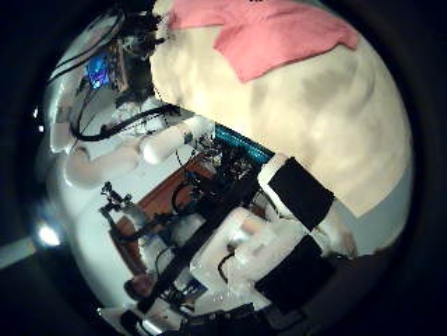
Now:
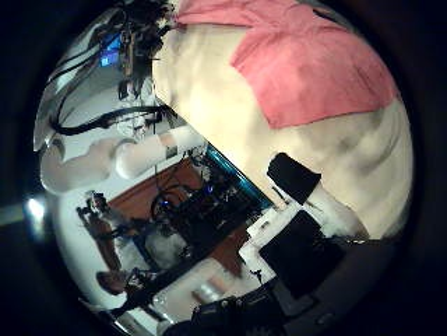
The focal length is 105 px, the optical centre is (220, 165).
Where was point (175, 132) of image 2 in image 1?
[187, 121]
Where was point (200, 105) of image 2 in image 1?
[204, 96]
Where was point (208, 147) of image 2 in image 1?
[216, 131]
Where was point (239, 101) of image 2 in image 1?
[234, 84]
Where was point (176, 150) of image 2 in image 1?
[192, 135]
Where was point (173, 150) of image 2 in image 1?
[190, 135]
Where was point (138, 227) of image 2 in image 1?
[163, 222]
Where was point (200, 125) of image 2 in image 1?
[207, 111]
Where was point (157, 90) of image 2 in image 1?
[158, 92]
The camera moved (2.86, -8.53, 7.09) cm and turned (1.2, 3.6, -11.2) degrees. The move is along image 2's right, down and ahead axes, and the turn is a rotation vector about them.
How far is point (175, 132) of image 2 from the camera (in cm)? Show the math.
Match in image 1: (187, 121)
Lens distortion: small
With the camera's turn undone = (187, 121) rotated by (-1.2, -3.6, 11.2) degrees = (189, 116)
Parallax in y = 116 - 132 = -16 px
Pixels from centre = 116 - 165 = -49 px
Depth = (focal length * move down - pixels from centre * move ahead) / parallax = (105 * (-8.53) - (-49) * 7.09) / (-16) = (-895.65 - (-347.41)) / (-16) = -548.24 / (-16) = 34.3 cm
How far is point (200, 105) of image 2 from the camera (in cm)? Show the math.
Match in image 1: (204, 96)
Lens distortion: too large to triangulate
Depth by eye ≈ 27.8 cm
